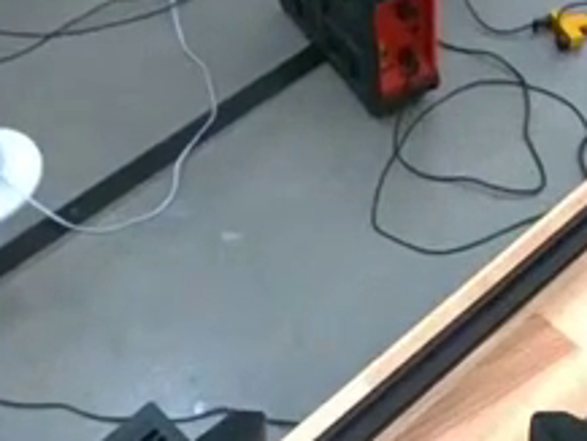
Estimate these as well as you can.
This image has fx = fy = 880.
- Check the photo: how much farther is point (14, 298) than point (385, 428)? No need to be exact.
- 4 feet.
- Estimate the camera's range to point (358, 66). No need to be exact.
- 6 feet.
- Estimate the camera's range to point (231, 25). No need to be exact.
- 7 feet.
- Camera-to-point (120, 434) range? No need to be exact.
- 3 feet.
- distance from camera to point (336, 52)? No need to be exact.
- 6 feet.
